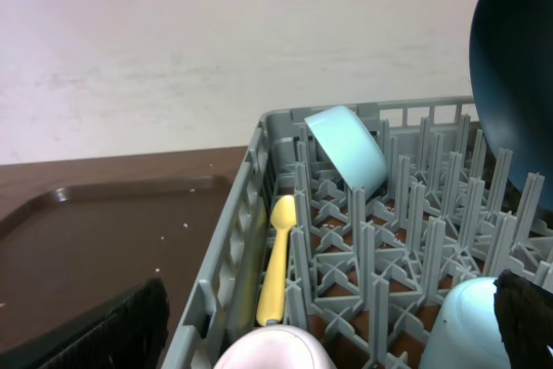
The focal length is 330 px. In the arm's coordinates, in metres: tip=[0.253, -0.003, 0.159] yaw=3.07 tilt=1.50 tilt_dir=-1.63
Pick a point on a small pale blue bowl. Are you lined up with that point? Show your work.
Small pale blue bowl: at (342, 134)
Going straight down, the gripper lands: below the picture
Gap right in the picture: about 0.011 m
Gap up in the picture: about 0.263 m
Picture right, in the arm's axes = (cos(yaw), sin(yaw)) = (cos(3.07), sin(3.07)) = (-0.997, 0.072)
Picture up, in the arm's axes = (-sin(yaw), cos(yaw)) = (-0.072, -0.997)
Move = gap right * picture right + gap up * picture up = 0.011 * (-0.997, 0.072) + 0.263 * (-0.072, -0.997) = (-0.030, -0.261) m
New position = tip + move = (0.253, -0.003) + (-0.030, -0.261) = (0.223, -0.264) m
Length of the move = sqrt((-0.030)^2 + (-0.261)^2) = 0.263 m
Lined up (within 0.02 m)? 0.263 >= 0.02, so no
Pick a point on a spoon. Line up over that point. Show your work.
Spoon: at (283, 216)
Going straight down, the gripper lands: below the picture
Gap right in the picture: about -0.060 m
Gap up in the picture: about 0.237 m
Picture right, in the arm's axes = (cos(yaw), sin(yaw)) = (cos(3.07), sin(3.07)) = (-0.997, 0.072)
Picture up, in the arm's axes = (-sin(yaw), cos(yaw)) = (-0.072, -0.997)
Move = gap right * picture right + gap up * picture up = -0.060 * (-0.997, 0.072) + 0.237 * (-0.072, -0.997) = (0.043, -0.241) m
New position = tip + move = (0.253, -0.003) + (0.043, -0.241) = (0.296, -0.244) m
Length of the move = sqrt(0.043^2 + (-0.241)^2) = 0.245 m
Lined up before the move (within 0.02 m)? 0.245 >= 0.02, so no
